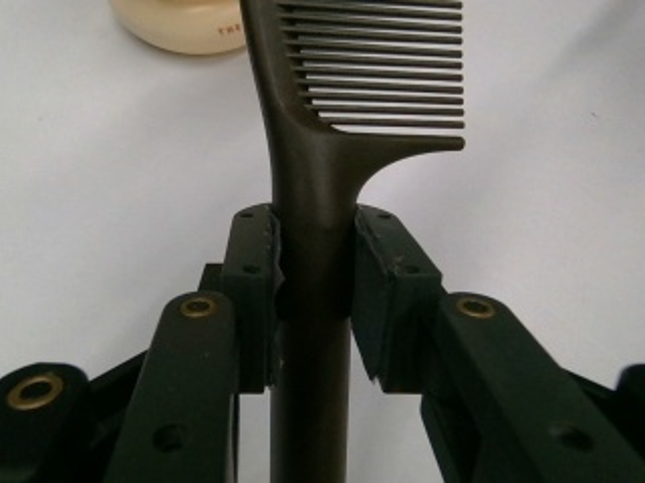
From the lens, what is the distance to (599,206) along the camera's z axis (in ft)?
0.732

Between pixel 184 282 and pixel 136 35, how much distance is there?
0.145 metres

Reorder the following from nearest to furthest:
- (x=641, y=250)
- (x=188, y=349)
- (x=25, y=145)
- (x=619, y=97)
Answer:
1. (x=188, y=349)
2. (x=25, y=145)
3. (x=641, y=250)
4. (x=619, y=97)

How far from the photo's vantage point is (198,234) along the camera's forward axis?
0.605 ft

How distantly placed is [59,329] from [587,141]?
0.877 ft

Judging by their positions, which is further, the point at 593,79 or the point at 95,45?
the point at 593,79

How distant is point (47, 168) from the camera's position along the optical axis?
18.7 cm

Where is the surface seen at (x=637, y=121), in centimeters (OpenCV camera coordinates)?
(17.1, -6.6, 25.4)

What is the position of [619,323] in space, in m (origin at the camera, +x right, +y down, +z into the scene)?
(0.125, 0.034, 0.196)

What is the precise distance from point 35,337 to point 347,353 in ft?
0.411

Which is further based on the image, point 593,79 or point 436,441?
point 593,79

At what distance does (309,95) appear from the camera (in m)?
0.096

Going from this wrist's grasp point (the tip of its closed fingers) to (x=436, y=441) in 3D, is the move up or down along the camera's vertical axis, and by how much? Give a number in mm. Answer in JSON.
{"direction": "down", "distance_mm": 26}

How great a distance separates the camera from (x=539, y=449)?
1.91 inches

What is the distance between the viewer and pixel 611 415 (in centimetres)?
6.7

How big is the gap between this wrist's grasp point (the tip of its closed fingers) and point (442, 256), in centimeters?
9.9

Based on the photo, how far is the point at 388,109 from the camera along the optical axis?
0.329 ft

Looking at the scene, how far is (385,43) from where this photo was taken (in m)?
0.100

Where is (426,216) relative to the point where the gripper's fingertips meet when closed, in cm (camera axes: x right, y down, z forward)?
(4.7, -1.8, 9.3)

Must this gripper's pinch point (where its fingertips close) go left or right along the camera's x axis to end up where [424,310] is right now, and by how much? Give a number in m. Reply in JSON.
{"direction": "right", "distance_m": 0.018}

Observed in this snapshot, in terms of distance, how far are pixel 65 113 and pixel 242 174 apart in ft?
0.309

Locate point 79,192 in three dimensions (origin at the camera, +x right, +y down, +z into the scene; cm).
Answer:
(-10.8, -2.2, 18.4)

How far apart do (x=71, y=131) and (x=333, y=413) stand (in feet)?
0.594

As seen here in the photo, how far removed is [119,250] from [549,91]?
0.242 m

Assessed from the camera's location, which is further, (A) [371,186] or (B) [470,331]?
(A) [371,186]

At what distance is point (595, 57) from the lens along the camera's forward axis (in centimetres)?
27.4

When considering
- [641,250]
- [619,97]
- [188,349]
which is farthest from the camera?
[619,97]
